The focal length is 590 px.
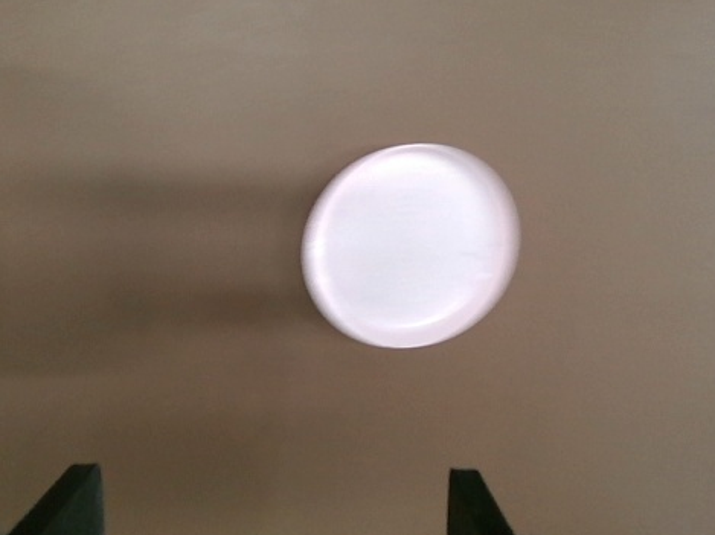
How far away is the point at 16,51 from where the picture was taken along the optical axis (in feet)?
1.41

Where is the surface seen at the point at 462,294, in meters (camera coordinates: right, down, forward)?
(0.097, 0.026, 0.556)

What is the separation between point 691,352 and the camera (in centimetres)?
63.4

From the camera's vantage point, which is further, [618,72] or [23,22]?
[618,72]

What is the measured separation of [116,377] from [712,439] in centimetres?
63.6

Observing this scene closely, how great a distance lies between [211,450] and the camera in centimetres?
55.7

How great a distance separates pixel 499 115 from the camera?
20.46 inches

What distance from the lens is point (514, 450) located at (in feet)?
2.05

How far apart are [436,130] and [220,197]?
0.19 meters

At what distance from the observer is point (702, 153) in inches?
22.43

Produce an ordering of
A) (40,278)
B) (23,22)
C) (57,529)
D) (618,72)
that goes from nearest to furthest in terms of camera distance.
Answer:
(57,529) → (23,22) → (40,278) → (618,72)

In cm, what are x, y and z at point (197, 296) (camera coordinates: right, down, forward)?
(-14.1, 2.6, 51.1)

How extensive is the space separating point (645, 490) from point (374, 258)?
42.7 cm

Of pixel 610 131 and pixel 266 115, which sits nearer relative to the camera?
pixel 266 115

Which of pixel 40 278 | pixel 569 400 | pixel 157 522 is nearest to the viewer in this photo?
pixel 40 278

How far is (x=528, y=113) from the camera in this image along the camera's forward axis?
0.53m

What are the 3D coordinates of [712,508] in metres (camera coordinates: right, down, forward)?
(0.411, 0.280, 0.705)

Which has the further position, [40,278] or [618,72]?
[618,72]

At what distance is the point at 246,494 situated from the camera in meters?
0.58

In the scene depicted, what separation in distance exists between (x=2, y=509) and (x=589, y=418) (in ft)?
1.94

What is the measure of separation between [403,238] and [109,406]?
0.31m

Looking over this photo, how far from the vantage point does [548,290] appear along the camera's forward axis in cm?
57.9

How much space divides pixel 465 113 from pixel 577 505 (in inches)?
17.66
